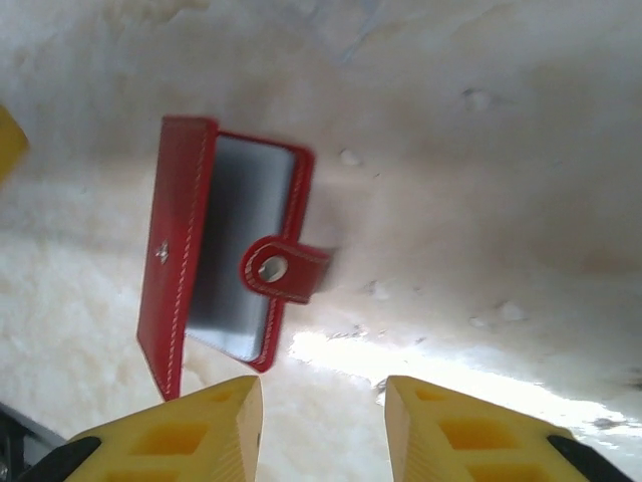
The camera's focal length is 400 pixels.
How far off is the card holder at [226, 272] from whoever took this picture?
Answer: In this image, the depth of the card holder at [226, 272] is roughly 18.1 centimetres.
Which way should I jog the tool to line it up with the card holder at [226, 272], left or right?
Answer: The side of the gripper that the card holder at [226, 272] is on is the left.
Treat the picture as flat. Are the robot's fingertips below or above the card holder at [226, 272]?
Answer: The robot's fingertips appear below the card holder at [226, 272] in the picture.
